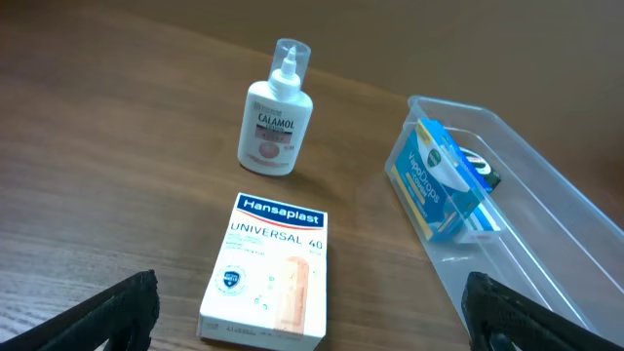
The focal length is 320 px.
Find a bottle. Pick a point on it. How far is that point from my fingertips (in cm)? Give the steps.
Where the fingertips would meet: at (309, 288), depth ~ 9.5 cm
Bottle: at (278, 105), depth ~ 28.7 cm
Forward = object depth - fingertip depth = 28.7 - 9.5 = 19.2 cm
Right of the fingertips ~ -3.0 cm
Down from the fingertips ~ -9.8 cm
Distance = sqrt(forward**2 + right**2 + down**2) = sqrt(19.2**2 + (-3.0)**2 + (-9.8)**2) = 21.8 cm
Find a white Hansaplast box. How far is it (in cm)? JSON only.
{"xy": [263, 310], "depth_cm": 20.3}
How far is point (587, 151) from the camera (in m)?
0.660
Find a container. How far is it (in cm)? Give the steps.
Pixel: (553, 256)
Opposite edges: (449, 294), (560, 174)
Span in the image = sqrt((560 - 449)**2 + (294 - 174)**2) = 163 px
Physical span ~ 16.7 cm
Depth = focal length * physical span / span in the image = 320 * 16.7 / 163 = 32.8 cm
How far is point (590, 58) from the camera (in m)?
0.546
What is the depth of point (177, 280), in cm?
23.9
